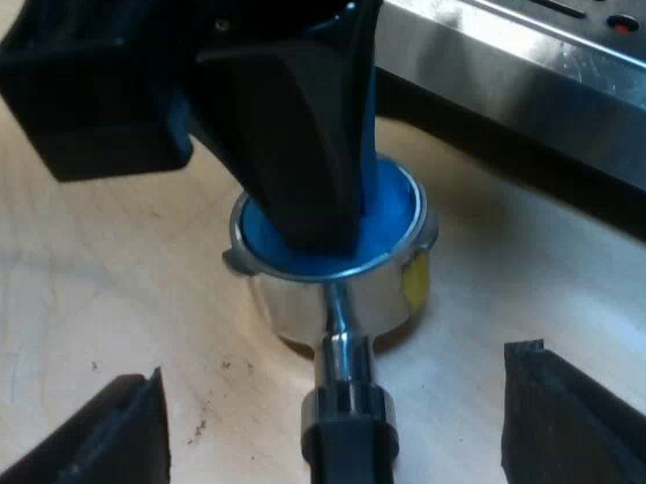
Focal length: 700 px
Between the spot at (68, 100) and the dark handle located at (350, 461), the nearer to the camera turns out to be the spot at (68, 100).
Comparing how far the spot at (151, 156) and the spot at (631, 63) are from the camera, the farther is the spot at (631, 63).
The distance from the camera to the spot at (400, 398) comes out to 21.4 cm.
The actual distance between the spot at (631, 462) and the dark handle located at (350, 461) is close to 10.3 cm.
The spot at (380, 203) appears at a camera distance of 20.6 cm.
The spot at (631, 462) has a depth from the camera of 7.8 cm.
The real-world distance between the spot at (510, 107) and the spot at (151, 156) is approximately 18.0 cm.
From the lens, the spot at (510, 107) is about 25.6 cm away.
